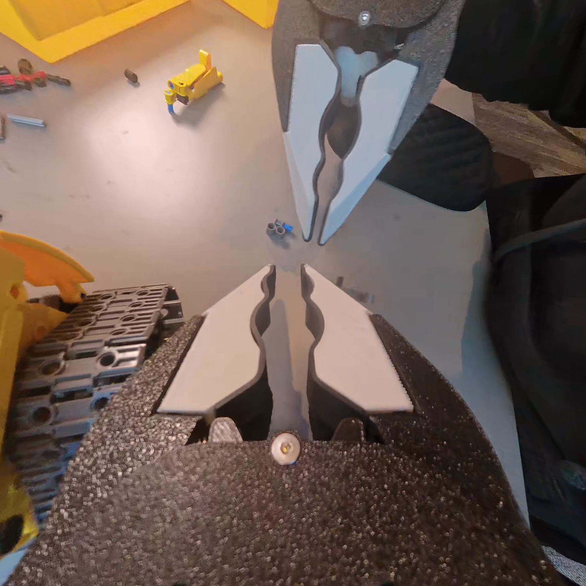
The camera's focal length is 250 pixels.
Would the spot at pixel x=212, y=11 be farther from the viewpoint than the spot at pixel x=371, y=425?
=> Yes.
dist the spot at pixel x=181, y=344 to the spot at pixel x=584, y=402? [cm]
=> 22.6 centimeters.
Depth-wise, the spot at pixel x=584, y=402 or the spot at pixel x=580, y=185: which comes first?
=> The spot at pixel x=584, y=402.
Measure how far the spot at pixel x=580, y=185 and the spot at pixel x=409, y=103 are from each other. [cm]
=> 18.4 centimeters.
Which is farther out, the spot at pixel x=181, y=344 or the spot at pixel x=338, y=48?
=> The spot at pixel x=338, y=48.
